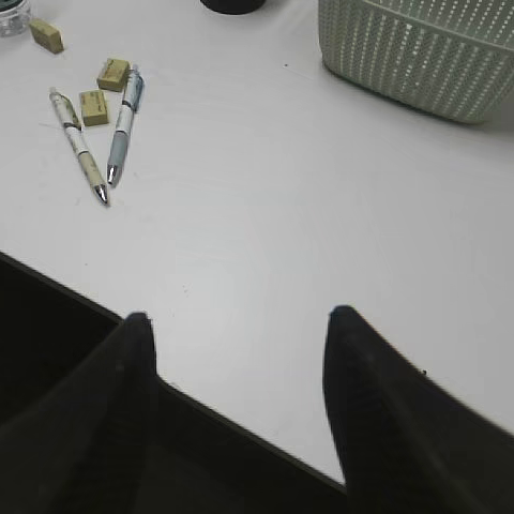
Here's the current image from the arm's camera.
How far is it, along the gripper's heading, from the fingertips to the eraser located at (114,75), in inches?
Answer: 16.1 in
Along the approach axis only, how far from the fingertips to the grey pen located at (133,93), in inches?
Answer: 15.4 in
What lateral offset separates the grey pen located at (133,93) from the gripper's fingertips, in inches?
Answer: 3.6 in left
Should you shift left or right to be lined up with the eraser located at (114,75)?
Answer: left
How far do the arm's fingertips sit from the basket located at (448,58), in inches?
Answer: 15.3 in
